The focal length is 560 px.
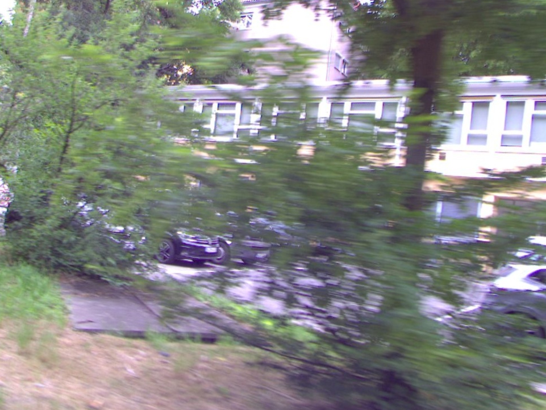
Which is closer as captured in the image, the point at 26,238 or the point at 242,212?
the point at 242,212

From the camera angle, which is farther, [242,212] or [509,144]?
[509,144]

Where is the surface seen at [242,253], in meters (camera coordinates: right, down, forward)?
(-0.17, 0.26, 3.10)

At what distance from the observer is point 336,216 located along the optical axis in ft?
9.95

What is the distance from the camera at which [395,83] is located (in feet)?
16.8

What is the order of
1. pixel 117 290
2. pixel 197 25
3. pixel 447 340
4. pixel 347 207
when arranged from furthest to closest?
pixel 447 340, pixel 117 290, pixel 347 207, pixel 197 25

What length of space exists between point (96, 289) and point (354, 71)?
5.03 m

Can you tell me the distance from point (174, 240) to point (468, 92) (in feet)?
16.4

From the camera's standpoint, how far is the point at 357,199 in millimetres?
2973

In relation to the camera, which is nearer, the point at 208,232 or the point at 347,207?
the point at 208,232

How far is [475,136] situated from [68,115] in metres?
19.1

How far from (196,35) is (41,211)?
696 centimetres

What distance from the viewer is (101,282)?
847 cm

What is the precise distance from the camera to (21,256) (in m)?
8.61

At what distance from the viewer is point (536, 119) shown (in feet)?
78.8

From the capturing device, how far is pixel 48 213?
27.3 ft

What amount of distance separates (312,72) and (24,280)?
228 inches

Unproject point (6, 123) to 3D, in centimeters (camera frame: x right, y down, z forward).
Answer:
(-440, -130, 876)

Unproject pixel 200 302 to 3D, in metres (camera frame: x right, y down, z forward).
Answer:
(-1.05, 1.34, 7.96)

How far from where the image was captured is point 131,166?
3.50 meters

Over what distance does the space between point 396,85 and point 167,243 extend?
4288mm

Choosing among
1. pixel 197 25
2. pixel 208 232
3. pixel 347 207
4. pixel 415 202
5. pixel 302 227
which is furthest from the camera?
pixel 415 202

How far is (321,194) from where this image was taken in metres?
2.42
